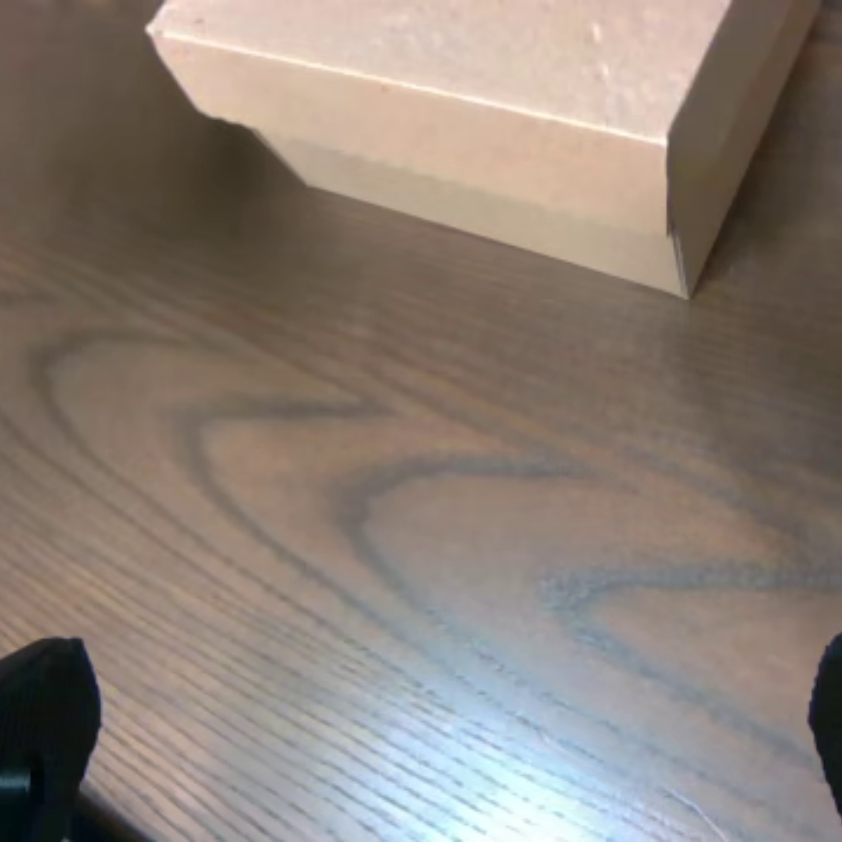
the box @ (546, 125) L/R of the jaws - Right.
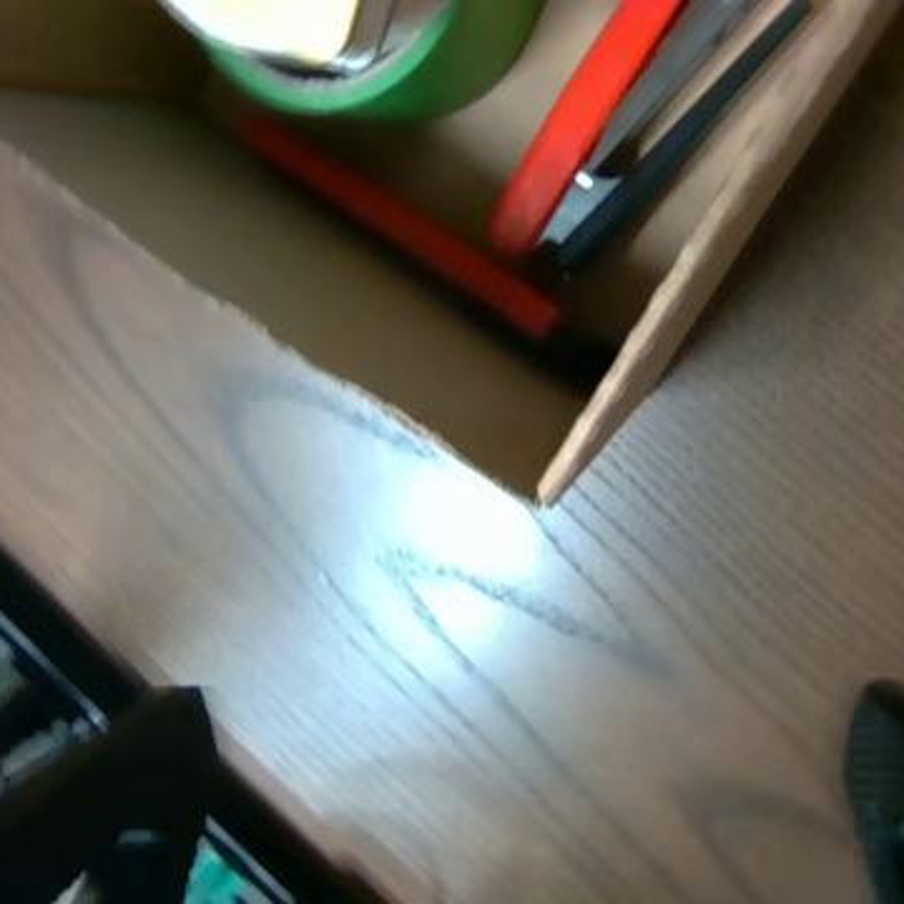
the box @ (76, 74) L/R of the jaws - Left.
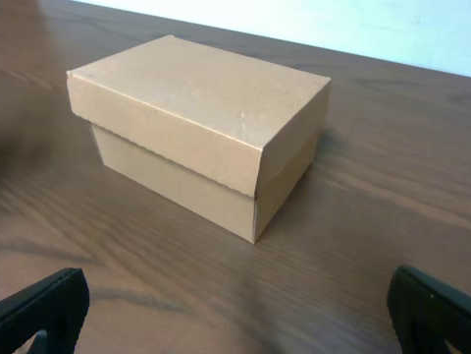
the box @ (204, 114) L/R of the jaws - Left.
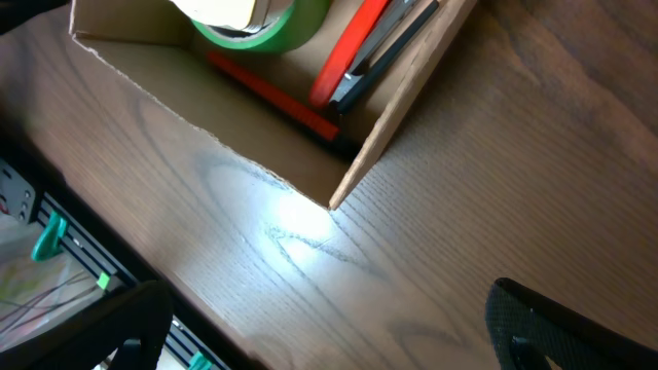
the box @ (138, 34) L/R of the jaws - Left.
